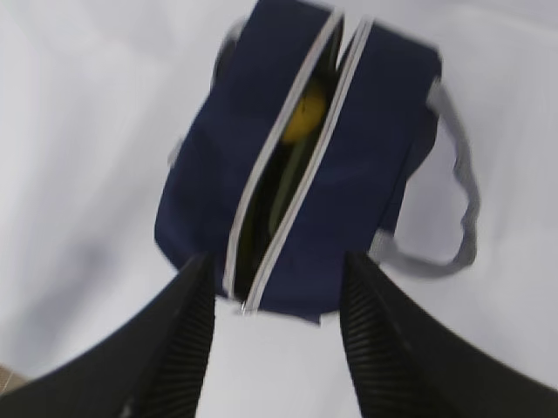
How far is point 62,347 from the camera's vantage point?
0.45m

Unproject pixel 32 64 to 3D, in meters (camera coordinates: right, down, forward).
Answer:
(-0.314, -0.162, 0.545)

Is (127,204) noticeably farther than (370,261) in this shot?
Yes

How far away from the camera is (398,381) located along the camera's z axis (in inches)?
2.88

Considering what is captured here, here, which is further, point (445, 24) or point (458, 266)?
point (445, 24)

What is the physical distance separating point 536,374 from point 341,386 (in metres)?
0.19

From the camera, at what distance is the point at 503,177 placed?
18.20 inches

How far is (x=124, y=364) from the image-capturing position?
70mm

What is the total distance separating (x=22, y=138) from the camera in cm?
51.9

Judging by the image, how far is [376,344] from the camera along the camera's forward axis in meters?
0.09

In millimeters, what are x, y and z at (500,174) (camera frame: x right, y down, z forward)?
(236, -20, 463)

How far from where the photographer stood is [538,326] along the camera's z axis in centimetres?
42.1

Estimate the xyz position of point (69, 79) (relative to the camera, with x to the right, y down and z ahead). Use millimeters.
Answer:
(-263, -141, 535)

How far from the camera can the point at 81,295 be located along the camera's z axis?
465 millimetres

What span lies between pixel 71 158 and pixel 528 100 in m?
0.53

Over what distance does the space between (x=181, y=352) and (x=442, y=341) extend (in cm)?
4.9

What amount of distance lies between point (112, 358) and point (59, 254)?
46.3cm

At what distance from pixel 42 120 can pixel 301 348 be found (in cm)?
40.6

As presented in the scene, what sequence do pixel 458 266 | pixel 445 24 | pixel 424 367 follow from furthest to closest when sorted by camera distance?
pixel 445 24 > pixel 458 266 > pixel 424 367

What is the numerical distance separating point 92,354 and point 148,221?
42.4 cm

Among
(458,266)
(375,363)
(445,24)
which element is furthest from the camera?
(445,24)

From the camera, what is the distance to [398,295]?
9.3 cm

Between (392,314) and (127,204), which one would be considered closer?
(392,314)
